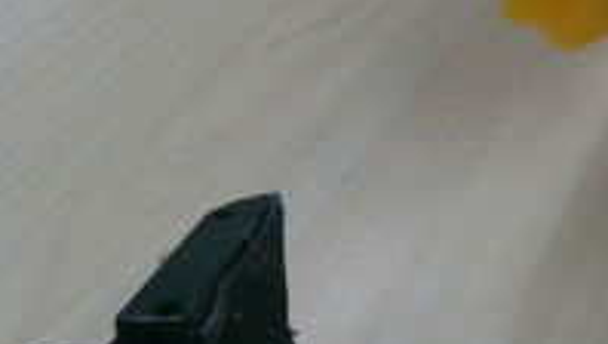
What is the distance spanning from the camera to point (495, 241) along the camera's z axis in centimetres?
23.3

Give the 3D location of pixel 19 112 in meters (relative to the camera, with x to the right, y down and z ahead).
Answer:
(-0.112, -0.024, 0.295)

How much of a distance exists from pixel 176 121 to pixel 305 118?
0.052 m

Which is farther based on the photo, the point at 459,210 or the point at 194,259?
the point at 459,210

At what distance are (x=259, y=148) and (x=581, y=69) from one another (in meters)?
0.151

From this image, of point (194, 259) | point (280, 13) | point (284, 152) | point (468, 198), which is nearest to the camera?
point (194, 259)

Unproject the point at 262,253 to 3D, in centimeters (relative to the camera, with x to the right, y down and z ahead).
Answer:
(-0.5, 1.1, 9.2)

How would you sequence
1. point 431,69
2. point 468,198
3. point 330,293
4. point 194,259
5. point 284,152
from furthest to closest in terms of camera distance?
point 431,69, point 284,152, point 468,198, point 330,293, point 194,259

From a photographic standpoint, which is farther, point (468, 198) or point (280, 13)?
point (280, 13)

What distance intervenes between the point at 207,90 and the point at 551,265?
6.33 inches

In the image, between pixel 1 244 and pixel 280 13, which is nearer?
pixel 1 244

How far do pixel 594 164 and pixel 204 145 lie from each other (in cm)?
15.6

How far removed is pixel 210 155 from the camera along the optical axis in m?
0.271

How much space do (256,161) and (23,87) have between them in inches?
4.28

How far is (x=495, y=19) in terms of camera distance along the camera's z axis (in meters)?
0.320

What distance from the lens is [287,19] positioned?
1.073 feet

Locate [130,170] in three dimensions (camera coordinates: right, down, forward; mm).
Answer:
(-64, 0, 268)

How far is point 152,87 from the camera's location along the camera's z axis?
11.80 inches

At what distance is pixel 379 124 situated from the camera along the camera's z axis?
276 mm

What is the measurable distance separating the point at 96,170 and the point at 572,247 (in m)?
0.180

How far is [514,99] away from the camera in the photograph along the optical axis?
28.1 cm

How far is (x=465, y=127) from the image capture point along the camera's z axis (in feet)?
0.893

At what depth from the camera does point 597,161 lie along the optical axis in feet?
0.834
